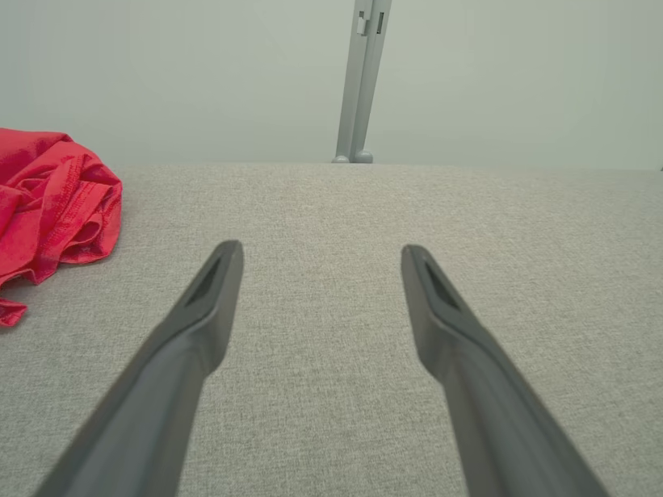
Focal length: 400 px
[request] Camera distance of the surface at [592, 413]?
1. 13.9 centimeters
2. 23.9 centimeters
3. 8.1 centimeters
4. 40.9 centimeters
[reply] 2
[request] Find the depth of the surface at [472, 128].
1. 41.3 centimeters
2. 83.6 centimeters
[reply] 2
[request] So how far away from us is the surface at [40, 349] in this picture?
1. 22.2 centimeters
2. 43.4 centimeters
[reply] 1
[request] Tell me: the surface at [459, 97] or the surface at [10, 208], which is nearer the camera?
1. the surface at [10, 208]
2. the surface at [459, 97]
[reply] 1
[request] Using depth, how far is the surface at [592, 413] from the surface at [10, 208]?
1. 40.4 centimeters
2. 27.8 centimeters
3. 19.2 centimeters
[reply] 1
[request] 200 centimeters — is the surface at [523, 126] closer than that to the camera?
1. No
2. Yes
[reply] 2
[request] Find out if the surface at [571, 64] is farther than 60 centimeters from the camera
1. No
2. Yes
[reply] 2
[request] What's the distance between the surface at [523, 126] and the surface at [40, 349]?
1. 173.7 centimeters
2. 92.7 centimeters
[reply] 2
